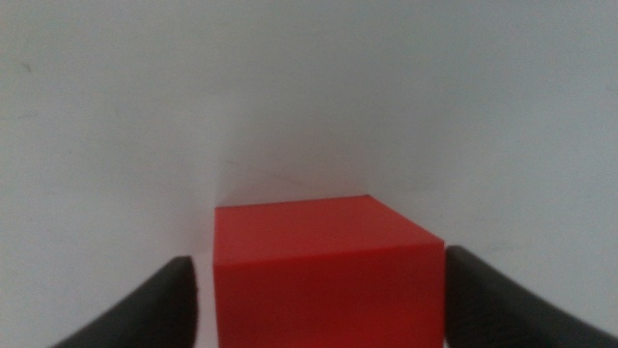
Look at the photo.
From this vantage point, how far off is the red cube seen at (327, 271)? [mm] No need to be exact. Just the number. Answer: 98
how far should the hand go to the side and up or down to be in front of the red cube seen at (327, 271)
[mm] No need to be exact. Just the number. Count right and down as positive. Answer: [+0, -16]
